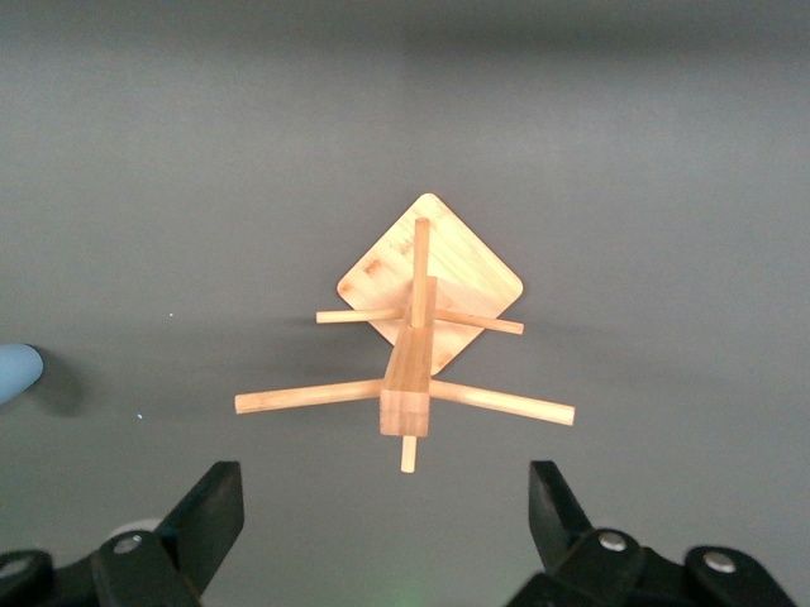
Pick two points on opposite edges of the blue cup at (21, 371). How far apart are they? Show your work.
Physical size: about 6.2 cm
Endpoints: (21, 344), (21, 392)
Size in the image = 392 - 344 = 48 px
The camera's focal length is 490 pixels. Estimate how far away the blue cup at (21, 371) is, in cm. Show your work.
Distance from the camera = focal length * physical size / size in the image = 490 * 6.2 / 48 = 63.3 cm
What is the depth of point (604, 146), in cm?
53.5
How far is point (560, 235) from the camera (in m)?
0.56
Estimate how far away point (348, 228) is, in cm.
57.4
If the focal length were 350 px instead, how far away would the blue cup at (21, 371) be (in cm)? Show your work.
Distance from the camera = focal length * physical size / size in the image = 350 * 6.2 / 48 = 45.2 cm
